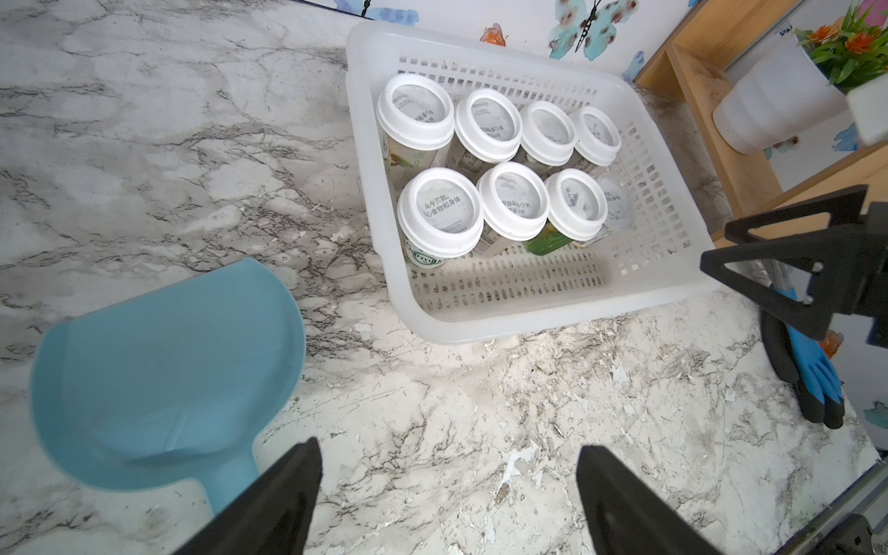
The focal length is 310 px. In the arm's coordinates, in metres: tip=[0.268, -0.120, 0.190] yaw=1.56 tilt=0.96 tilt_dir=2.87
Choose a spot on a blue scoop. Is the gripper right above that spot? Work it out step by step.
Blue scoop: at (164, 376)
Where the gripper would land: (369, 447)
Offset right in the picture ≈ -0.145 m
Offset up in the picture ≈ 0.042 m
Picture right, in the arm's axes = (cos(yaw), sin(yaw)) = (cos(1.56), sin(1.56)) = (0.011, 1.000)
Picture up, in the arm's axes = (-sin(yaw), cos(yaw)) = (-1.000, 0.011)
Move = offset right × picture right + offset up × picture up = -0.145 × (0.011, 1.000) + 0.042 × (-1.000, 0.011) = (-0.044, -0.145) m
Goal = tip + move = (0.268, -0.120) + (-0.044, -0.145) = (0.224, -0.265) m
Length of the move = √((-0.044)² + (-0.145)²) = 0.152 m
Lined up (within 0.02 m)? 0.152 ≥ 0.02, so no
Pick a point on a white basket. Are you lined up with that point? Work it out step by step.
White basket: at (519, 292)
Where the gripper would land: (369, 447)
Offset right in the picture ≈ 0.148 m
Offset up in the picture ≈ 0.146 m
Picture right, in the arm's axes = (cos(yaw), sin(yaw)) = (cos(1.56), sin(1.56)) = (0.011, 1.000)
Picture up, in the arm's axes = (-sin(yaw), cos(yaw)) = (-1.000, 0.011)
Move = offset right × picture right + offset up × picture up = 0.148 × (0.011, 1.000) + 0.146 × (-1.000, 0.011) = (-0.144, 0.150) m
Goal = tip + move = (0.268, -0.120) + (-0.144, 0.150) = (0.124, 0.030) m
Length of the move = √((-0.144)² + 0.150²) = 0.208 m
Lined up (within 0.02 m)? 0.208 ≥ 0.02, so no
